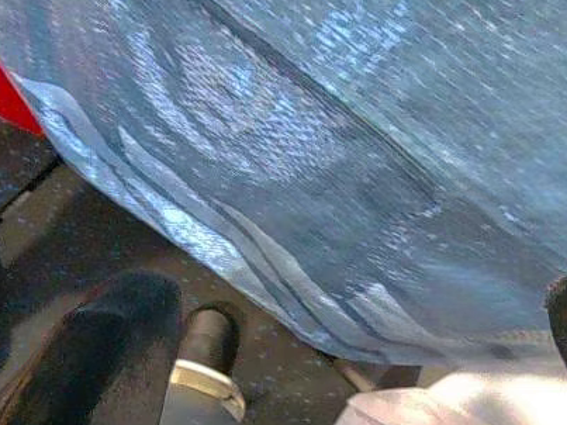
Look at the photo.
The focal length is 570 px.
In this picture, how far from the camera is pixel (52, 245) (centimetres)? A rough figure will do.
Roughly 62cm.
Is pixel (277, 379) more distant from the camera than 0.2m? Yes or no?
Yes.
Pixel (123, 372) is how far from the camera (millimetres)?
Roughly 68mm.
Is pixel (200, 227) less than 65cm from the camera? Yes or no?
Yes.
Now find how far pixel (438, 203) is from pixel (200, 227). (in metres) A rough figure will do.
Roughly 0.18m.
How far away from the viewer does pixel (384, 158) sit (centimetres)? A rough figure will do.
Roughly 15cm.
